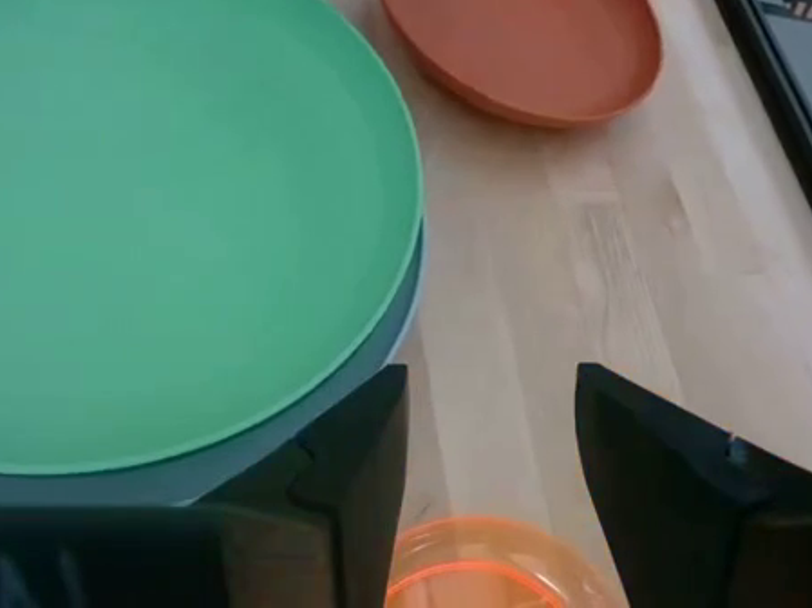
Input: After mirroring the image top-to-bottom, is the light green plate seen at (138, 183) on the right or left side?
Output: left
Input: Suppose you trimmed away the left half of the picture. Would most of the light green plate seen at (138, 183) remain?
Output: no
